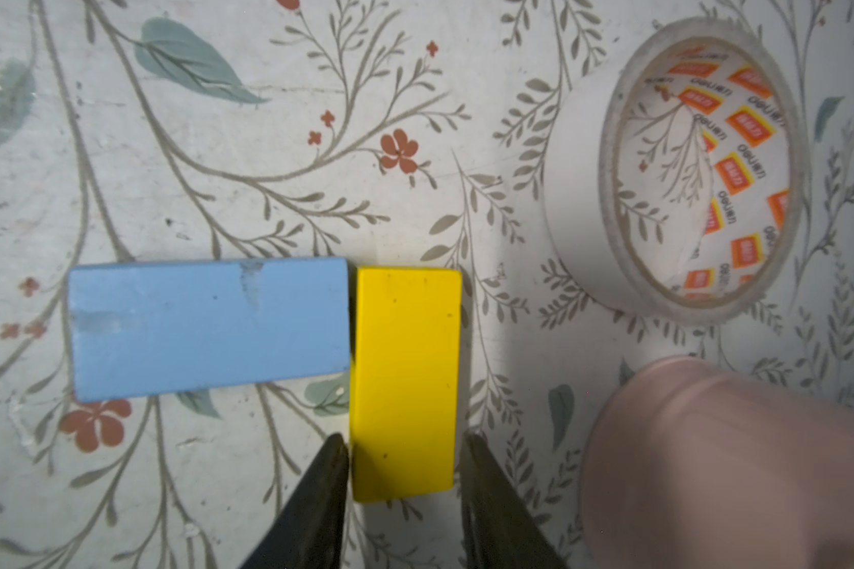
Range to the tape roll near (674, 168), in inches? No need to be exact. About 5 inches.
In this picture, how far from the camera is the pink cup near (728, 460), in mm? About 97 millimeters.
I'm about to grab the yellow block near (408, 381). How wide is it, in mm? About 31 millimeters.
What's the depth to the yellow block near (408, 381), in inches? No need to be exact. About 4 inches.
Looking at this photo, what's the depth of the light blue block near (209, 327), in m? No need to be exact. About 0.08 meters.
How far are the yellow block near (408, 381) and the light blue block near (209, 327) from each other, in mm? About 52 millimeters.
